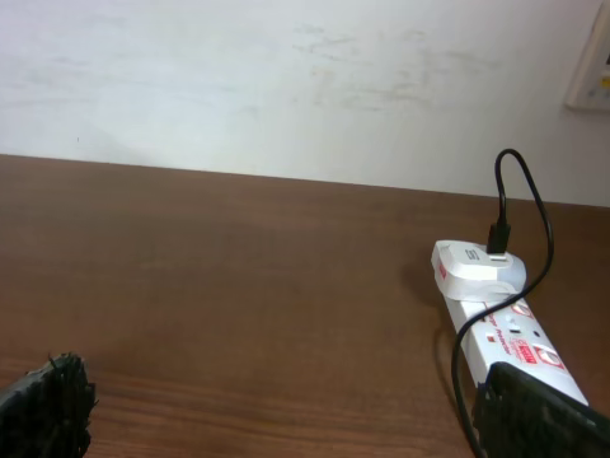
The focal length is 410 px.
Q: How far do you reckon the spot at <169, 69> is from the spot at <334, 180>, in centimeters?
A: 27.9 centimeters
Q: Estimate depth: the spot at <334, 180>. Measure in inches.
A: 24.5 inches
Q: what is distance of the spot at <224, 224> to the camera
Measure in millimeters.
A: 491 millimeters
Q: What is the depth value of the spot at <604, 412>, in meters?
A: 0.303 meters
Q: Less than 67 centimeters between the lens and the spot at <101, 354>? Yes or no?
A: yes
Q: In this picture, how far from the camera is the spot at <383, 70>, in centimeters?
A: 54.4 centimeters
